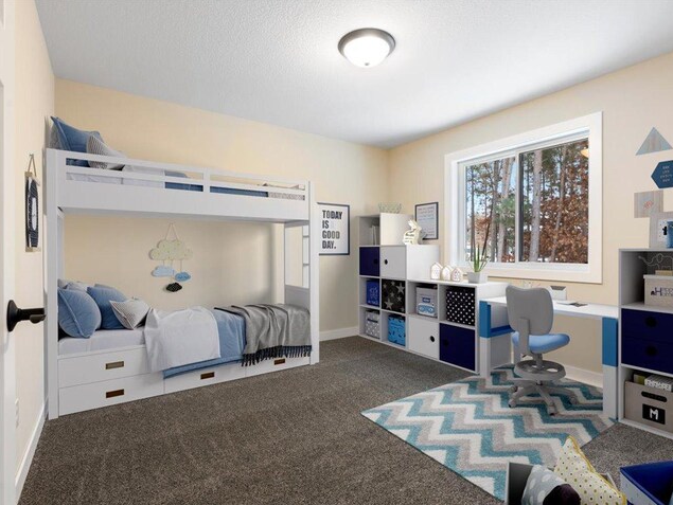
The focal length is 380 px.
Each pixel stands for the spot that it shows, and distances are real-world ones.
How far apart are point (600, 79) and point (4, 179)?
3.74m

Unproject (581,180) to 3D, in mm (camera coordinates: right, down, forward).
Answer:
(2100, -619, 3286)

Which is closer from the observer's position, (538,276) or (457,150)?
(538,276)

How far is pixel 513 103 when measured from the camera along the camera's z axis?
3.54 metres

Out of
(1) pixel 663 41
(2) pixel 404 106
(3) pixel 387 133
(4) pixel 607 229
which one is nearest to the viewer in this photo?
(1) pixel 663 41

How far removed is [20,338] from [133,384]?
1114mm

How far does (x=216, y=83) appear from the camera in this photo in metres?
3.18

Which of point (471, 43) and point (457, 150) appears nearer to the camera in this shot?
point (471, 43)

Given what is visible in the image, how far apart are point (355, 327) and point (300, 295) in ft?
4.33

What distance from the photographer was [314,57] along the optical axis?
2750 millimetres

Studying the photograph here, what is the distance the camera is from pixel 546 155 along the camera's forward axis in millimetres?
3533

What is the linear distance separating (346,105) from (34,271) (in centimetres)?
277

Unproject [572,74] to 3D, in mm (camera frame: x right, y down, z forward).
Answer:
(1832, -1381, 2968)

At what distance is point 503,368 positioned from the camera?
340cm

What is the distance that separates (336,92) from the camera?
11.0 feet

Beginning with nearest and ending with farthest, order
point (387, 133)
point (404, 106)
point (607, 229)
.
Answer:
point (607, 229), point (404, 106), point (387, 133)

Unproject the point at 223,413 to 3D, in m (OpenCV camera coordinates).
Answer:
(-0.75, 1.07, 2.54)

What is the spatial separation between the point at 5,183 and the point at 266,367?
2.70m

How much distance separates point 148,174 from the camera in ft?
9.29

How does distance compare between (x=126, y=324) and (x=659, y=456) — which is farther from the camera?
(x=126, y=324)

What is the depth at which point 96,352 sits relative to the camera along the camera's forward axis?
2612 millimetres

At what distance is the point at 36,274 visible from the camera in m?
2.18

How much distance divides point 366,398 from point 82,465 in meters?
1.71
